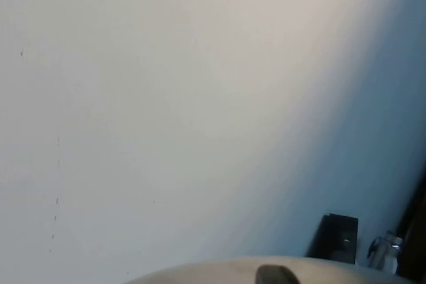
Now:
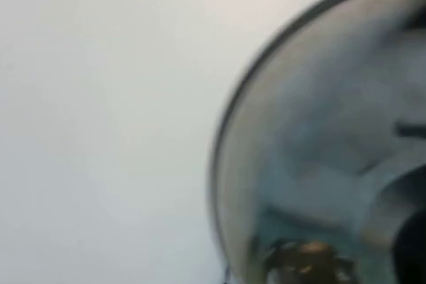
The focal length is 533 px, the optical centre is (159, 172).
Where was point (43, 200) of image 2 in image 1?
[19, 190]
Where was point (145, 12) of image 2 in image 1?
[150, 26]
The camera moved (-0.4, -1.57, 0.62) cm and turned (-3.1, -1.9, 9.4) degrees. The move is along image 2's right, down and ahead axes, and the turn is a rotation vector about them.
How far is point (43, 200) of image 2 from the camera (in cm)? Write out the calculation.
Same point in image 1: (19, 190)
Lens distortion: small
Corrected for the turn = (19, 190) rotated by (3.1, 1.9, -9.4) degrees = (40, 182)
Disparity in y = 182 - 200 = -18 px
Pixels from centre = 182 - 172 = 10 px
Depth = (focal length × move down - pixels from centre × move ahead) / disparity = (533 × (-1.57) - 10 × 0.62) / (-18) = (-836.81 - 6.2) / (-18) = -843.01 / (-18) = 46.8 cm
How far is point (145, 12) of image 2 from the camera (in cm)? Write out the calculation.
Same point in image 1: (150, 26)
Lens distortion: small
Corrected for the turn = (150, 26) rotated by (3.1, 1.9, -9.4) degrees = (141, -3)
Disparity in y = -3 - 12 = -15 px
Pixels from centre = -3 - 172 = -175 px
Depth = (focal length × move down - pixels from centre × move ahead) / disparity = (533 × (-1.57) - (-175) × 0.62) / (-15) = (-836.81 - (-108.5)) / (-15) = -728.31 / (-15) = 48.6 cm
